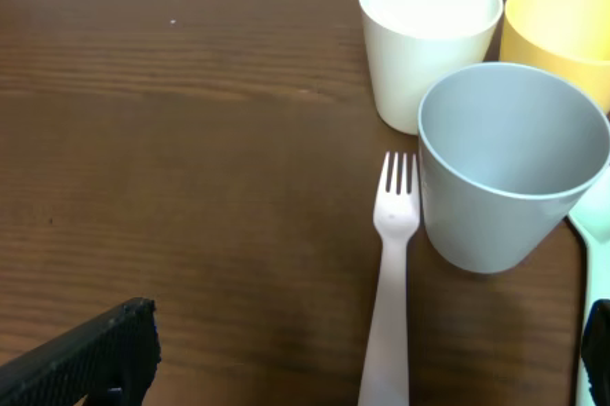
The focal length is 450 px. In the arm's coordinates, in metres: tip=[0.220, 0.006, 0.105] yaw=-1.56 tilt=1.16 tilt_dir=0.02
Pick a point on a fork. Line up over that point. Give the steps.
Fork: at (383, 353)
Where the gripper would land: below the picture
Error right in the picture ≈ 0.009 m
Error up in the picture ≈ 0.031 m
Picture right, in the arm's axes = (cos(yaw), sin(yaw)) = (cos(-1.56), sin(-1.56)) = (0.011, -1.000)
Picture up, in the arm's axes = (-sin(yaw), cos(yaw)) = (1.000, 0.011)
Move = error right · picture right + error up · picture up = 0.009 · (0.011, -1.000) + 0.031 · (1.000, 0.011) = (0.031, -0.009) m
New position = tip + move = (0.220, 0.006) + (0.031, -0.009) = (0.251, -0.003) m
Length of the move = √(0.031² + (-0.009)²) = 0.032 m
Already lined up (within 0.02 m)? 0.032 ≥ 0.02, so no
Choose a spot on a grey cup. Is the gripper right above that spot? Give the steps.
Grey cup: at (515, 131)
Where the gripper would land: below the picture
Error right in the picture ≈ 0.073 m
Error up in the picture ≈ 0.119 m
Picture right, in the arm's axes = (cos(yaw), sin(yaw)) = (cos(-1.56), sin(-1.56)) = (0.011, -1.000)
Picture up, in the arm's axes = (-sin(yaw), cos(yaw)) = (1.000, 0.011)
Move = error right · picture right + error up · picture up = 0.073 · (0.011, -1.000) + 0.119 · (1.000, 0.011) = (0.120, -0.072) m
New position = tip + move = (0.220, 0.006) + (0.120, -0.072) = (0.340, -0.066) m
Length of the move = √(0.120² + (-0.072)²) = 0.140 m
Lined up (within 0.02 m)? 0.140 ≥ 0.02, so no
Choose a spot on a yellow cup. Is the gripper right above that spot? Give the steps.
Yellow cup: at (583, 32)
Where the gripper would land: below the picture
Error right in the picture ≈ 0.126 m
Error up in the picture ≈ 0.191 m
Picture right, in the arm's axes = (cos(yaw), sin(yaw)) = (cos(-1.56), sin(-1.56)) = (0.011, -1.000)
Picture up, in the arm's axes = (-sin(yaw), cos(yaw)) = (1.000, 0.011)
Move = error right · picture right + error up · picture up = 0.126 · (0.011, -1.000) + 0.191 · (1.000, 0.011) = (0.192, -0.124) m
New position = tip + move = (0.220, 0.006) + (0.192, -0.124) = (0.412, -0.118) m
Length of the move = √(0.192² + (-0.124)²) = 0.229 m
Lined up (within 0.02 m)? 0.229 ≥ 0.02, so no
